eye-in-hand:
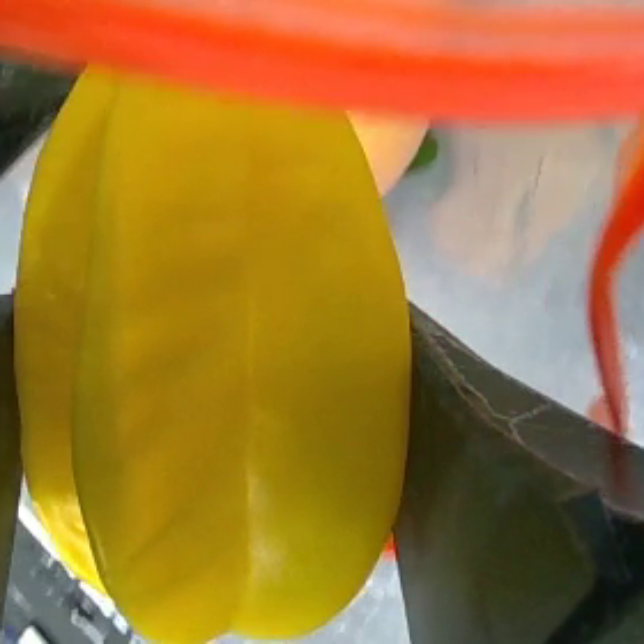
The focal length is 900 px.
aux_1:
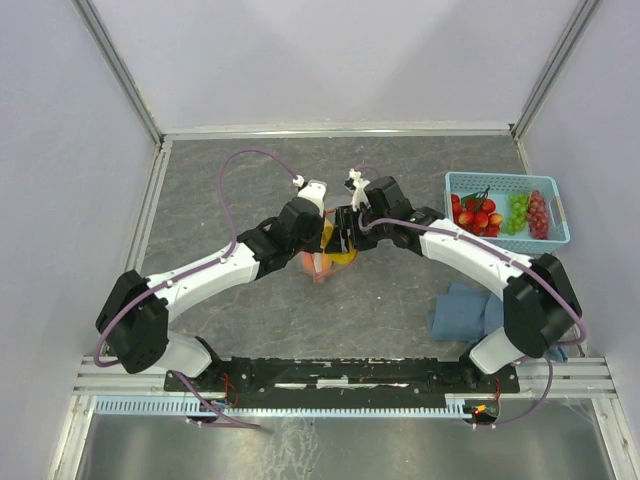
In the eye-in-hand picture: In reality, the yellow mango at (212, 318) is fifty-two millimetres wide.
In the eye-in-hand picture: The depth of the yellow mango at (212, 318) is one hundred eleven millimetres.
